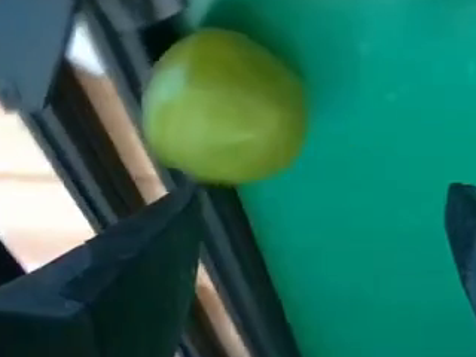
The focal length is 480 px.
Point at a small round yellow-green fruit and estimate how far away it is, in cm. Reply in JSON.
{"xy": [223, 98], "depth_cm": 13.6}
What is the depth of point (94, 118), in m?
0.212
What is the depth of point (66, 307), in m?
0.056
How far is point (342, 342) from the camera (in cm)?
26.5
